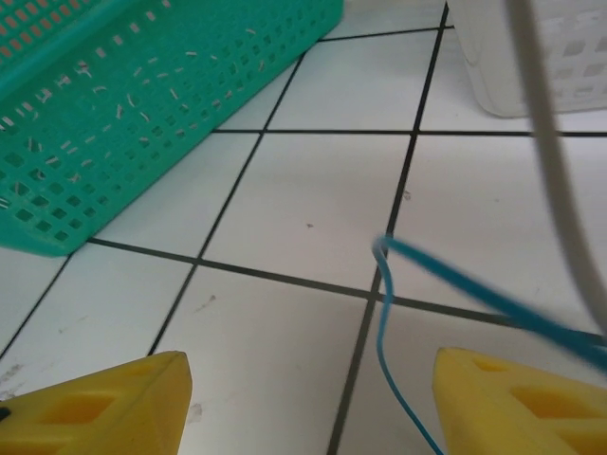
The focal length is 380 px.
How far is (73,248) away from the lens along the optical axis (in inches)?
9.29

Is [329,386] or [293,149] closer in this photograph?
[329,386]

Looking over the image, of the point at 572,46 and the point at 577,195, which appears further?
the point at 577,195

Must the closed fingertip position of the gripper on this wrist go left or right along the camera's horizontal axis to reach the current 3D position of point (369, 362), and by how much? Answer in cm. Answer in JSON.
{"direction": "right", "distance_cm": 2.5}

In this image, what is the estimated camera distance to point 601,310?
135 mm

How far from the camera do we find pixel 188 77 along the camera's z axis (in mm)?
220

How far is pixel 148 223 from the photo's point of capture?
23.7cm

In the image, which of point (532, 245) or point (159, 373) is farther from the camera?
point (532, 245)

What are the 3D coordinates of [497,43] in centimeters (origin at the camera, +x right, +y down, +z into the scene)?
(7.6, -7.3, 14.4)

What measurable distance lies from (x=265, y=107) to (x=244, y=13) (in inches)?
2.40

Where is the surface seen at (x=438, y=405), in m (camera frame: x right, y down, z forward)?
(0.033, 0.043, 0.091)

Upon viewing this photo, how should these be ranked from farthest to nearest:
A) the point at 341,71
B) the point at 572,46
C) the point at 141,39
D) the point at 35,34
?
the point at 35,34 → the point at 341,71 → the point at 141,39 → the point at 572,46

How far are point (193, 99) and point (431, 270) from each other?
0.174 meters

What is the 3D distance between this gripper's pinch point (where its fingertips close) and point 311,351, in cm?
6.9

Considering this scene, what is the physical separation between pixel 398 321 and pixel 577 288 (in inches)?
2.67

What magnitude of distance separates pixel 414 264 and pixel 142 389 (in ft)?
0.411

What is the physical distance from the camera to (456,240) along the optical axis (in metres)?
0.167

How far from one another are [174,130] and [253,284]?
11.8cm

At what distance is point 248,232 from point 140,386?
0.138 metres

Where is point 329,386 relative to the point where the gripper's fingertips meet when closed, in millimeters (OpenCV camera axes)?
(9, 28, 57)

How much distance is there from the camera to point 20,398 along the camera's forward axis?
2.70 inches

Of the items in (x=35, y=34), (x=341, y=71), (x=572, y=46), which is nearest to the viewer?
(x=572, y=46)

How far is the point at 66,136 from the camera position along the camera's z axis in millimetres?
189

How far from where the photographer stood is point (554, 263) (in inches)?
5.85

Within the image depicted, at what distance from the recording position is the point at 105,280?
8.71 inches

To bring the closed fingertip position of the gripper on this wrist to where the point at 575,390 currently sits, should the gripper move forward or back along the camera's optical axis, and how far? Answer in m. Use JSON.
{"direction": "back", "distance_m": 0.025}

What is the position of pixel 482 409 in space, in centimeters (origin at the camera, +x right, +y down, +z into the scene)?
(3.3, 3.3, 6.9)
